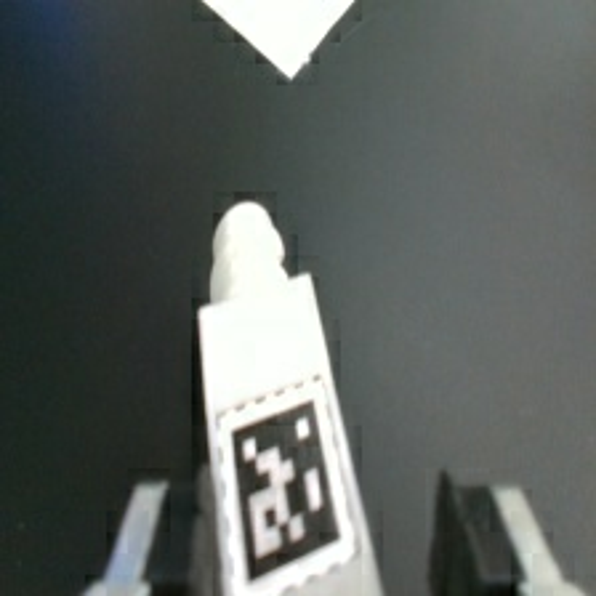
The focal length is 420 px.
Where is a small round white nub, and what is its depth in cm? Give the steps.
Pixel: (248, 254)
Opposite edges: (215, 254), (283, 247)
Apparent size = sqrt((283 - 215)**2 + (254 - 247)**2) = 68 px
True size ~ 2.1 cm
Distance = focal length * true size / apparent size = 420 * 2.1 / 68 = 13.0 cm
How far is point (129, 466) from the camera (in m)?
0.12
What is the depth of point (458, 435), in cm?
13.0
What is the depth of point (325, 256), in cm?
15.6
